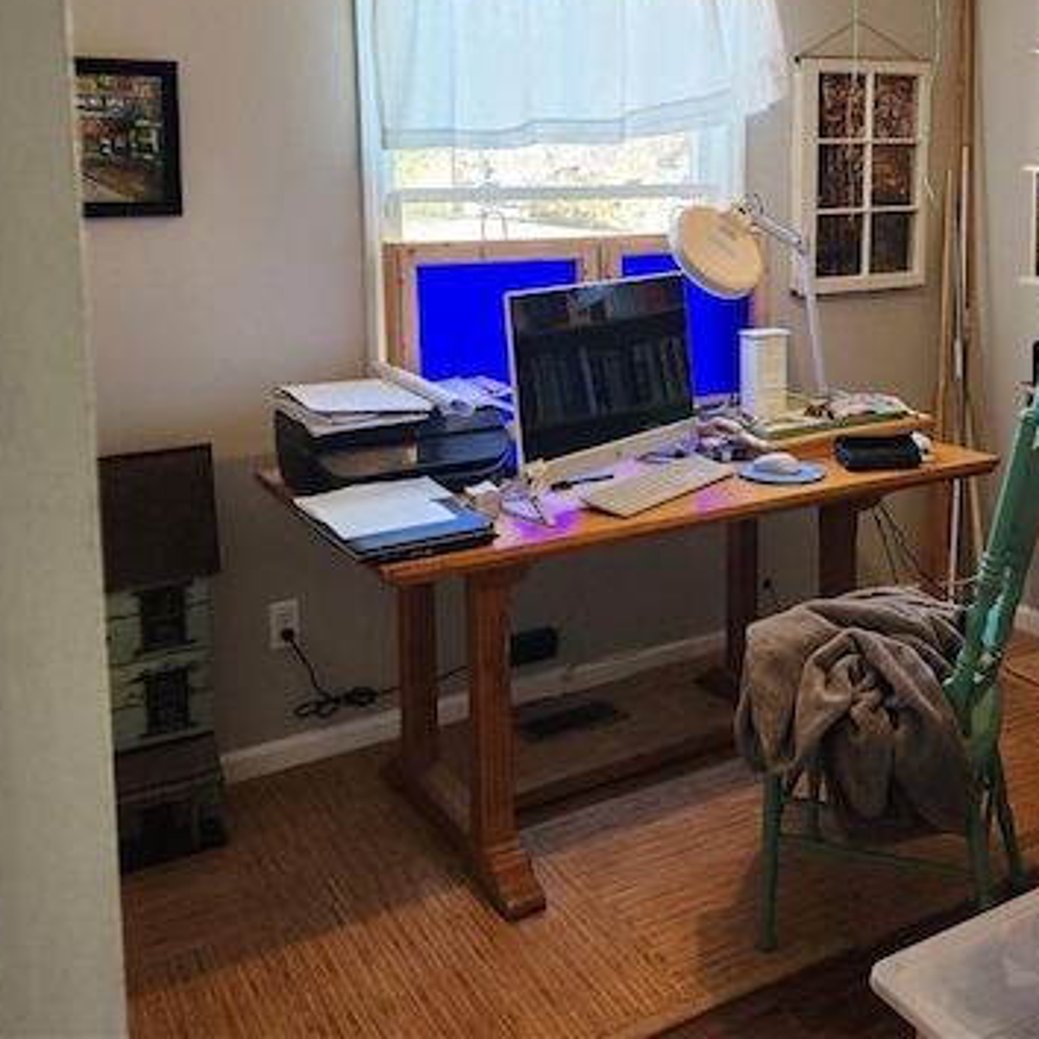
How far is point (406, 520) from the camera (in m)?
2.459
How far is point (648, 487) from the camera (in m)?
2.787
